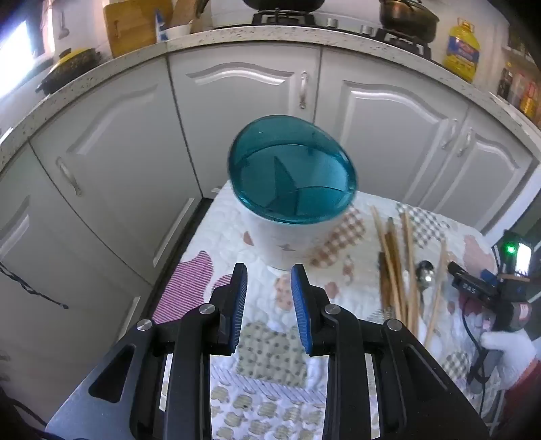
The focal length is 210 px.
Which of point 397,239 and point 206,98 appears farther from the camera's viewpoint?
point 206,98

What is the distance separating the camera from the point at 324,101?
47.7cm

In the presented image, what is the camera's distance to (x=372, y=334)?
66mm

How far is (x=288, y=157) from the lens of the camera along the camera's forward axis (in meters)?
0.23

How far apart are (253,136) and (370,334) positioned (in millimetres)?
202

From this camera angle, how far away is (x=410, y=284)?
224 mm

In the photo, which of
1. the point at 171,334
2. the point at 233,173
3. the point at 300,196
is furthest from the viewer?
the point at 300,196

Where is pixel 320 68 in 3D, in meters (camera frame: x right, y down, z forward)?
(0.131, -0.379, 0.406)

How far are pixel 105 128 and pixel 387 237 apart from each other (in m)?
0.63

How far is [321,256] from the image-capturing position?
268 mm

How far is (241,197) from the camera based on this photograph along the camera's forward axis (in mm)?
168

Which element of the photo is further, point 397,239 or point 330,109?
point 330,109

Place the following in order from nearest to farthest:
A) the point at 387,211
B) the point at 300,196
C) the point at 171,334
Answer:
1. the point at 171,334
2. the point at 300,196
3. the point at 387,211

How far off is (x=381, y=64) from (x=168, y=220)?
33.56 inches

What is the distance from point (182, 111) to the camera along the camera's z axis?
60.3cm

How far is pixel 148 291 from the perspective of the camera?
2.170 feet

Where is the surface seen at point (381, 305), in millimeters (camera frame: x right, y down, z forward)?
(145, 107, 222)

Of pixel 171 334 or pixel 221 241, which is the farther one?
pixel 221 241

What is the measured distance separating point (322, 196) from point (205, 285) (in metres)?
0.17

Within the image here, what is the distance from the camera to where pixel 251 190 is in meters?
0.20

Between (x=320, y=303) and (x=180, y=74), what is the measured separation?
698 mm

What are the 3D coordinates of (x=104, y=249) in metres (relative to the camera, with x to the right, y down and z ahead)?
(-0.441, 0.076, 0.433)

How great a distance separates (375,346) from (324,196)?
0.16 m
